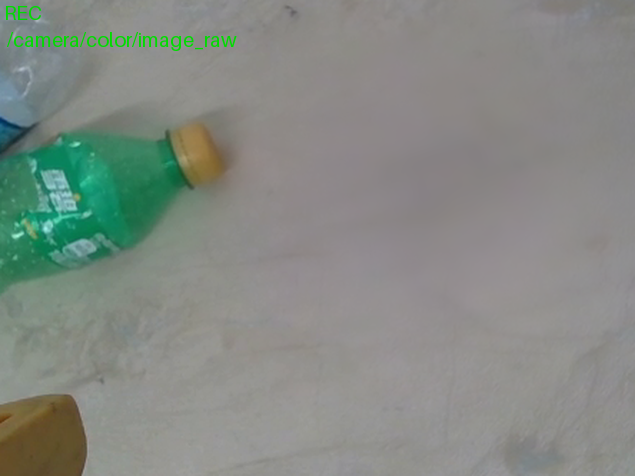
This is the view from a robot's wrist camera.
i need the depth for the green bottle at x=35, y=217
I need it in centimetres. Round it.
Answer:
26cm
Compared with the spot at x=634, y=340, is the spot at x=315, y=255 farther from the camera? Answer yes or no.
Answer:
yes
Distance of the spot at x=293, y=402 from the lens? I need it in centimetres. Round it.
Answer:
26cm
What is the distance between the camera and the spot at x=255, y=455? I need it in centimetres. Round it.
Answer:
26cm
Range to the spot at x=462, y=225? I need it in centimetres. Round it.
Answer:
26cm
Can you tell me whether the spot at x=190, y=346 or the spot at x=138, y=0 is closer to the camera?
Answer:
the spot at x=190, y=346
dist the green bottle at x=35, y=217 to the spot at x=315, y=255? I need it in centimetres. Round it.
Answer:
13cm
